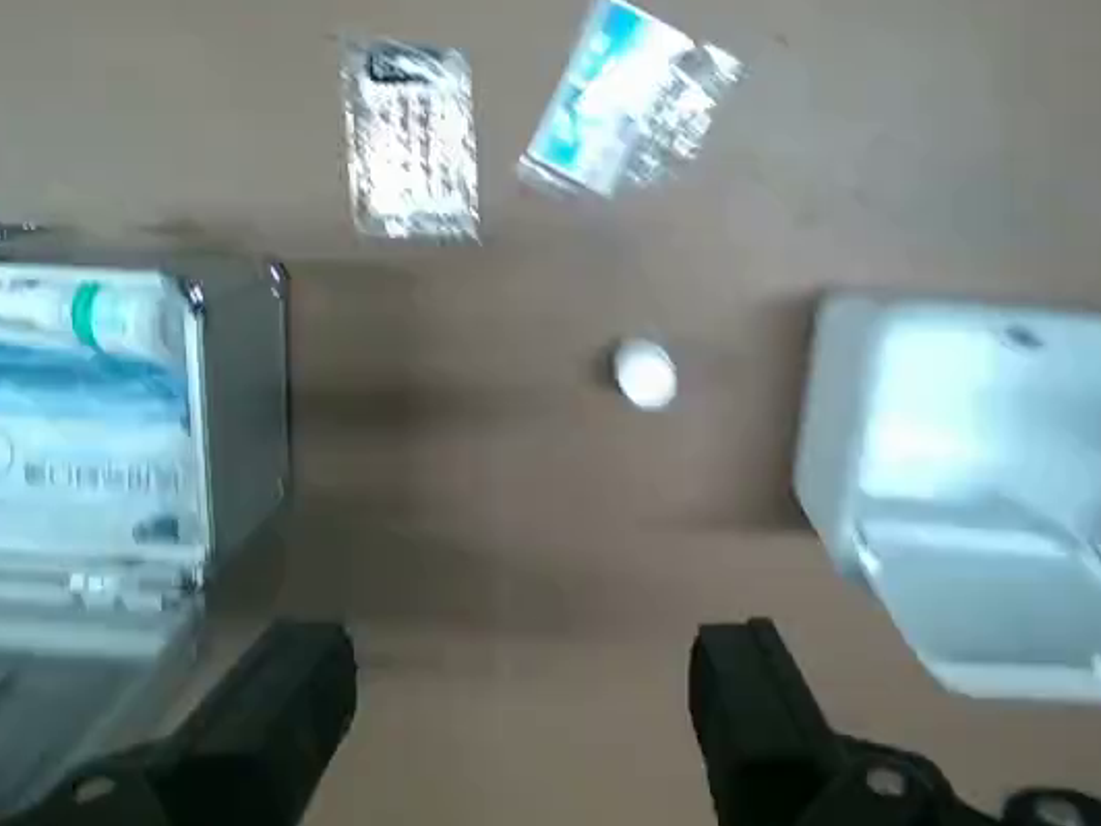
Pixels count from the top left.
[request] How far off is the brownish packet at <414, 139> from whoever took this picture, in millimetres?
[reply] 482 mm or so.
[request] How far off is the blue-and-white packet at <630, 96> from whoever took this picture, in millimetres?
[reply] 474 mm or so.
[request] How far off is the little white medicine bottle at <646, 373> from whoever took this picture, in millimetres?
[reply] 455 mm or so.
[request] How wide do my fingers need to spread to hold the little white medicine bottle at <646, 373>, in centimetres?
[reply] About 4 cm across.
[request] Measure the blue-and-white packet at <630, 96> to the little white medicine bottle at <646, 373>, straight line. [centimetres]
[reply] That's roughly 17 cm.
